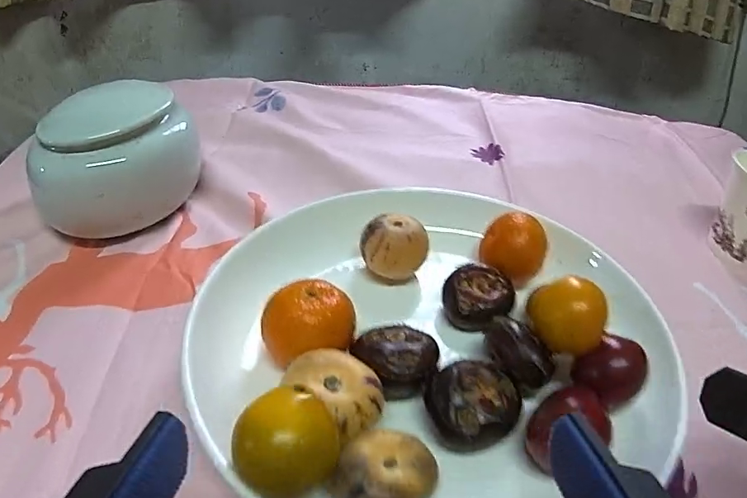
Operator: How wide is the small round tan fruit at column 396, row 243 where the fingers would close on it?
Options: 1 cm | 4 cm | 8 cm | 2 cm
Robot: 4 cm
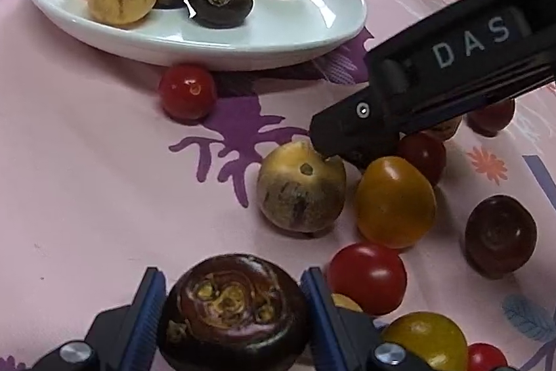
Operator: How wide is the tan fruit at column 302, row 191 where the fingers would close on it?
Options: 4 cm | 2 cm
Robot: 4 cm
